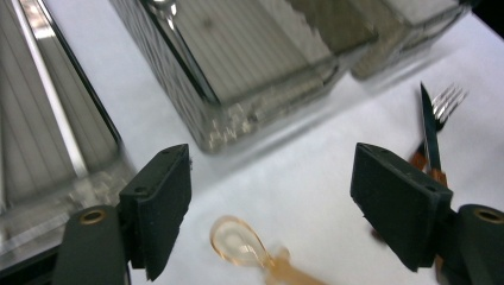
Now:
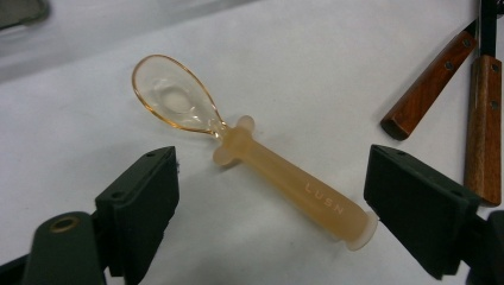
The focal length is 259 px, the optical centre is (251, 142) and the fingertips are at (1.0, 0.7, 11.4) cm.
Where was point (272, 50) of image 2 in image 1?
[291, 188]
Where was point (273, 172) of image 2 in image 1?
out of view
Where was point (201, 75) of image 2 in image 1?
[248, 219]
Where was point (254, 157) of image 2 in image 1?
[294, 279]
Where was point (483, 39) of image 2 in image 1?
[431, 158]
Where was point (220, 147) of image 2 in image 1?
[268, 274]
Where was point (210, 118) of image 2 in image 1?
[261, 255]
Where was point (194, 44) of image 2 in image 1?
[238, 194]
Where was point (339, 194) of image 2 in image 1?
out of view
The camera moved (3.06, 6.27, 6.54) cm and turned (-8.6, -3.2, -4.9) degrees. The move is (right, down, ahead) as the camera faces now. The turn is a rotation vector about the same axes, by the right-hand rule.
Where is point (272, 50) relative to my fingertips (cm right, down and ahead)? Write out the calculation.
Same point in image 1: (291, 188)
Lens distortion: small
Corrected for the turn = (291, 188) rotated by (8.6, 3.2, 4.9) degrees = (303, 153)
Shift in y = 153 - 50 = 103 px
Pixels from centre = 153 - 142 = 11 px
Depth = (focal length × move down - pixels from centre × move ahead) / shift = (259 × 6.27 - 11 × 6.54) / 103 = (1623.93 - 71.94) / 103 = 1551.99 / 103 = 15.1 cm
Right of the camera = (x - centre x) × depth / focal length = (272 - 251) × 15.1 / 259 = 1.2 cm
Down from the camera = (y - centre y) × depth / focal length = (50 - 142) × 15.1 / 259 = -5.4 cm
From the fingertips = (right, down, depth) - fingertips = (1.2, -5.4, 15.1) - (1.0, 0.7, 11.4) = (0.2, -6.1, 3.7) cm
If I closed now, would that point be between the fingertips? no
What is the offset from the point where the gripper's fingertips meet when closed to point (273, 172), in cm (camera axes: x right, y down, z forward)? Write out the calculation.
Same point in image 1: out of view, so can't triangulate
Depth ≈ 12.0 cm
Right of the camera = (x - centre x) × depth / focal length = (273 - 251) × 12.0 / 259 = 1.0 cm
Down from the camera = (y - centre y) × depth / focal length = (172 - 142) × 12.0 / 259 = 1.4 cm
From the fingertips = (right, down, depth) - fingertips = (1.0, 1.4, 12.0) - (1.0, 0.7, 11.4) = (0.0, 0.7, 0.6) cm
If I closed now, would that point be between the fingertips? yes
